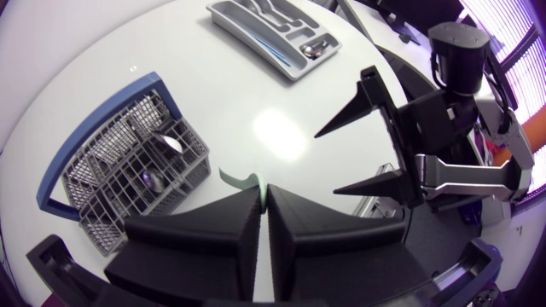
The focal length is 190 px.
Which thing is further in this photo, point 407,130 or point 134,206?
point 134,206

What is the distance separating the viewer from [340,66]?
1.787ft

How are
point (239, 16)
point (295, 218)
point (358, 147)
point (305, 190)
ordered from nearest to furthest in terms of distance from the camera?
point (295, 218) → point (305, 190) → point (358, 147) → point (239, 16)

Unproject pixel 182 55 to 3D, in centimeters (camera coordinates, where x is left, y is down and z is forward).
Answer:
(21.3, -21.7, 43.8)

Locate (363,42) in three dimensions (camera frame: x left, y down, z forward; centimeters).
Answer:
(-41.5, -40.7, 66.3)

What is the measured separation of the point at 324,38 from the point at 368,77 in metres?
0.477

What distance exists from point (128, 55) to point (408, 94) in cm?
230.5

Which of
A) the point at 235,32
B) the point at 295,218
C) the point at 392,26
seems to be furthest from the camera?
the point at 392,26

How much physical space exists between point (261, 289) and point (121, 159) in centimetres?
31.4

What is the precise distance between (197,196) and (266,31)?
0.459 metres

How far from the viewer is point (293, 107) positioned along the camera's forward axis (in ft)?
1.445

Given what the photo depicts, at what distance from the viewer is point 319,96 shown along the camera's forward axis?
0.471 meters

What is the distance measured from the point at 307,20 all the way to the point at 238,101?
0.416 m

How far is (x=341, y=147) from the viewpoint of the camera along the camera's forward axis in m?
0.425

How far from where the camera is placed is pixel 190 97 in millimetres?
396

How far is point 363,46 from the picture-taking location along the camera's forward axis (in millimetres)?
644

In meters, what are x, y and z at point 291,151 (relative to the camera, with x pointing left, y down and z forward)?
(-0.054, 0.025, 0.395)

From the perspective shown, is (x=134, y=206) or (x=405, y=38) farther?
(x=405, y=38)

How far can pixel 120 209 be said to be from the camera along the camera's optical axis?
18.4cm

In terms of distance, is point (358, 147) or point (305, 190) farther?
point (358, 147)

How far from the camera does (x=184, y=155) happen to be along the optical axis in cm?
22.9

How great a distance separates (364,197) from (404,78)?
190.3cm

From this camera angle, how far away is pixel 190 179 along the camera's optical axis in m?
0.261
